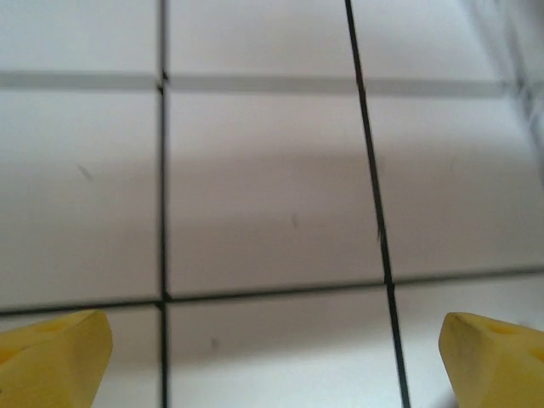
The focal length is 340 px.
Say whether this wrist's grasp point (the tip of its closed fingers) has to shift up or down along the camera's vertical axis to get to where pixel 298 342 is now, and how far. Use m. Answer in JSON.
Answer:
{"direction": "down", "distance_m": 0.024}

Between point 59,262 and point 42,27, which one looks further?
point 42,27

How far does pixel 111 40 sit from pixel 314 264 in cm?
14.4

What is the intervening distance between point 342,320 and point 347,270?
22 millimetres

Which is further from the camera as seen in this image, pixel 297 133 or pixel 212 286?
pixel 297 133

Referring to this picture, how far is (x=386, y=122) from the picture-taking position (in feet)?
0.568

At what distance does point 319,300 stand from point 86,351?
0.093 m

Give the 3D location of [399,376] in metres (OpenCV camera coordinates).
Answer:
(0.056, 0.074, 0.145)

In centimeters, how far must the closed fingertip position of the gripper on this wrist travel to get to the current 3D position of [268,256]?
5.6

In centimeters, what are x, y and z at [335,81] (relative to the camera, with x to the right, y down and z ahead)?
(3.4, -6.5, 17.4)

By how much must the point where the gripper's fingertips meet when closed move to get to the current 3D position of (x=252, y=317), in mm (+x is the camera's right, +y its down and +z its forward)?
(-9, 13, 48)

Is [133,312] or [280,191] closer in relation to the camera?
[133,312]

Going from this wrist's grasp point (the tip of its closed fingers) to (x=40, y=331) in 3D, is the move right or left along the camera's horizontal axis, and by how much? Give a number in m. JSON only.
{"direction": "left", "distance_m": 0.055}

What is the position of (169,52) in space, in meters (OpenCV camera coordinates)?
(-0.050, -0.075, 0.164)

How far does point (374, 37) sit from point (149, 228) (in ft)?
0.509

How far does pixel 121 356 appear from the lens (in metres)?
0.131

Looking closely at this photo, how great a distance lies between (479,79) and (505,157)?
47 millimetres

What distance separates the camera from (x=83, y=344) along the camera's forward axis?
82 mm

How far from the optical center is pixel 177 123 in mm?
156

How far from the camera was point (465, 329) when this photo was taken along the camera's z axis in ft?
0.272

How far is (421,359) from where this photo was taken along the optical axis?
5.83 inches

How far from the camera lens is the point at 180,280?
0.141m

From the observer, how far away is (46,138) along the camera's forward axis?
0.479 ft

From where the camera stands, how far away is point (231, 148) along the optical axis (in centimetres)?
15.8

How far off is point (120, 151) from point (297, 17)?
0.383 feet
